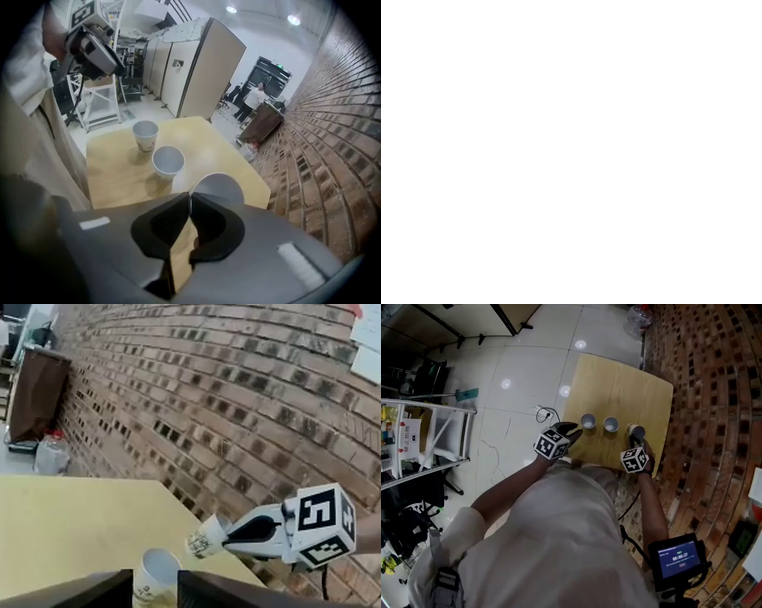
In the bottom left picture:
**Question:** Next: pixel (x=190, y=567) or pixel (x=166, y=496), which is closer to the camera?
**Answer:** Pixel (x=190, y=567).

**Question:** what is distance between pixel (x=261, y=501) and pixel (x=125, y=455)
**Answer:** 694mm.

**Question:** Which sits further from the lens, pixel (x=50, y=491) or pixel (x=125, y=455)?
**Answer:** Pixel (x=125, y=455).

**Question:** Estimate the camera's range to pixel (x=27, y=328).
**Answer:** 2679mm.

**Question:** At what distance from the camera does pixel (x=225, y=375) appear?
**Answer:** 672mm.

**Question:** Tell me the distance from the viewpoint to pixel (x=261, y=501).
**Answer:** 557mm.

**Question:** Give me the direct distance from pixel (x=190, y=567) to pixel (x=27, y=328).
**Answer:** 4948mm.

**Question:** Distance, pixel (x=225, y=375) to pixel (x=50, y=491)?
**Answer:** 667mm.

